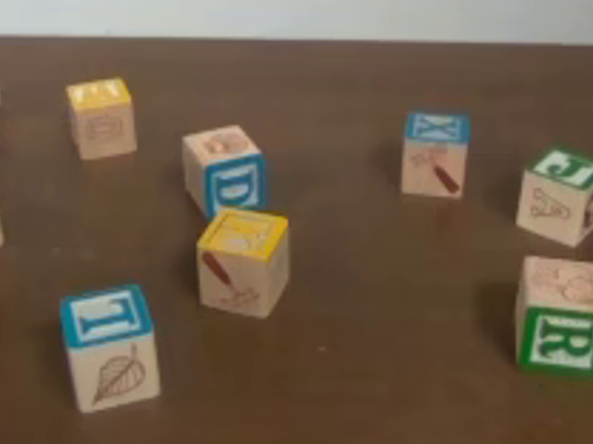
the surface at 560,183 depth estimate: 16.4 inches.
the surface at 394,15 camera distance: 24.2 inches.
depth at the surface at 158,120: 20.7 inches.
range to the surface at 309,388: 13.8 inches.
